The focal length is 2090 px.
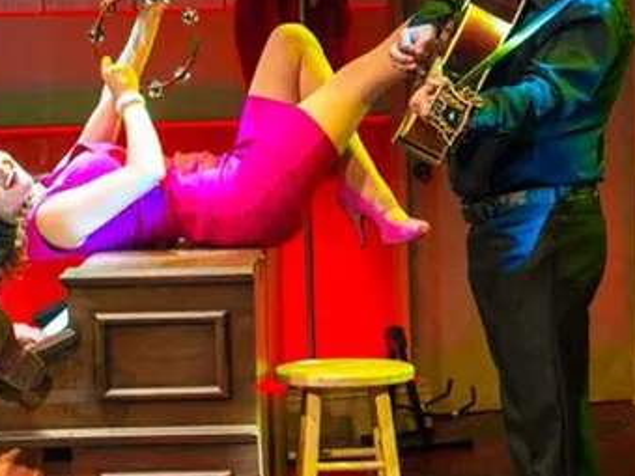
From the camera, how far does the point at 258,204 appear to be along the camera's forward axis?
5421 mm

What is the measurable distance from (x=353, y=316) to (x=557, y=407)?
3.67 meters

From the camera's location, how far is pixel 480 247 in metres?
4.52

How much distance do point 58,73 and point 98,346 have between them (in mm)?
3114

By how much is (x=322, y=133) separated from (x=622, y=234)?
10.1ft

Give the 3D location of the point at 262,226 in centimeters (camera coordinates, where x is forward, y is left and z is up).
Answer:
(543, 14, 3)

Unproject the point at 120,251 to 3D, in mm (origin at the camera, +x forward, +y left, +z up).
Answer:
(5349, 494, -33)

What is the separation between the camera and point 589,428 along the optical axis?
4531 millimetres

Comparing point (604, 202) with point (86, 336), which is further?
point (604, 202)

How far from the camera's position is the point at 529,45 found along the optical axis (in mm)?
4462

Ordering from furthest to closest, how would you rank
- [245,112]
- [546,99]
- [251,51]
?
[251,51], [245,112], [546,99]

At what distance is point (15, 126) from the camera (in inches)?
309

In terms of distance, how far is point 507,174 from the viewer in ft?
14.6

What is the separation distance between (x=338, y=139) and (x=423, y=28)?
1.05m

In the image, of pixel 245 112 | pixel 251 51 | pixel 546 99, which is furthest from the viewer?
pixel 251 51

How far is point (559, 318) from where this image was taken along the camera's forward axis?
4457mm

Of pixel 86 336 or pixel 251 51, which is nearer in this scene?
pixel 86 336

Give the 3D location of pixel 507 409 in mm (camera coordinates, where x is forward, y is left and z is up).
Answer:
(4556, -413, -375)

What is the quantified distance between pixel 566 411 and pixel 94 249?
1.47m

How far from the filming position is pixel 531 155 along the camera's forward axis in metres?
4.44

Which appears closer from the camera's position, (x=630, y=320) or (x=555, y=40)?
(x=555, y=40)

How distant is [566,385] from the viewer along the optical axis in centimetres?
447

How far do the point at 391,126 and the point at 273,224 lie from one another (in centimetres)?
269
